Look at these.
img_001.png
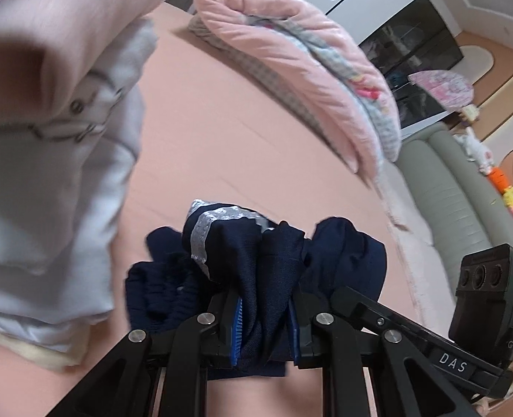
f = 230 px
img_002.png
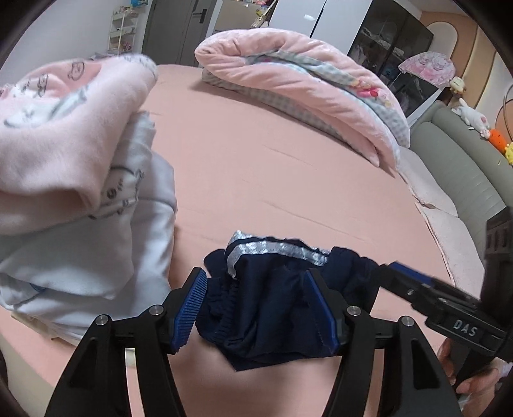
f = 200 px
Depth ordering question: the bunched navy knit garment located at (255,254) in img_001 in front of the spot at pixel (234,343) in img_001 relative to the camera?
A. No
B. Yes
A
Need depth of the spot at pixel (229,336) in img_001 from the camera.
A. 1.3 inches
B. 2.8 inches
B
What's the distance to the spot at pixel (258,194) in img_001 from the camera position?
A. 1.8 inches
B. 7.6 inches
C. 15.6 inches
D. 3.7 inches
C
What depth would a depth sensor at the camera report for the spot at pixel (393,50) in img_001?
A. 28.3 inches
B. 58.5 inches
B
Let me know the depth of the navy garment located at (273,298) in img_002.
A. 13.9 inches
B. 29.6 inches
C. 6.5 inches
C
